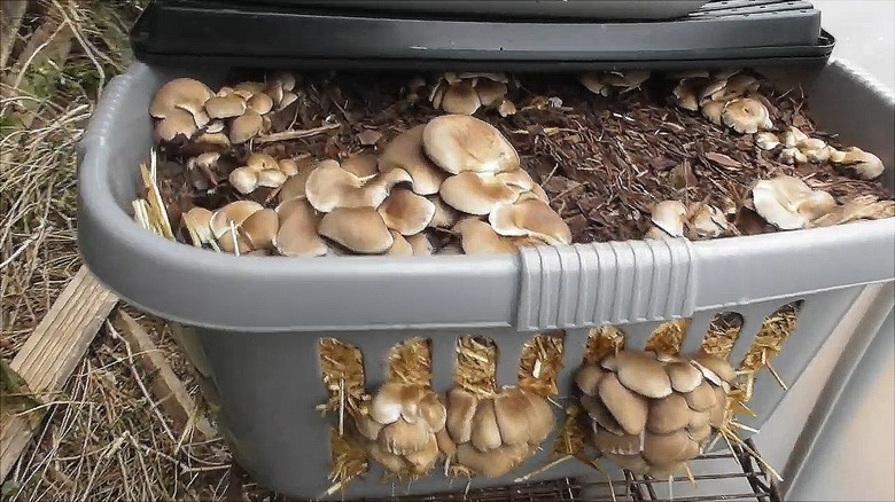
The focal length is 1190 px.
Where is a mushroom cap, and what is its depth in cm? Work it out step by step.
Pixel: (467, 146)
Endpoints: (422, 133), (519, 159)
Size in pixels = √((519 − 422)² + (159 − 133)²) = 100 px
Physical size ≈ 7.8 cm
Distance from the camera = focal length × physical size ÷ size in pixels = 1190 × 7.8 ÷ 100 = 92.8 cm
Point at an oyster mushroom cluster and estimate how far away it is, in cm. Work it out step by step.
Pixel: (654, 407)
Endpoints: (588, 414), (725, 400)
Size in pixels = √((725 − 588)² + (414 − 400)²) = 138 px
Physical size ≈ 10.3 cm
Distance from the camera = focal length × physical size ÷ size in pixels = 1190 × 10.3 ÷ 138 = 88.8 cm
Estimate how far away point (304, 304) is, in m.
0.785
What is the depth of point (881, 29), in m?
1.267
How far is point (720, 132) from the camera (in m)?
1.106
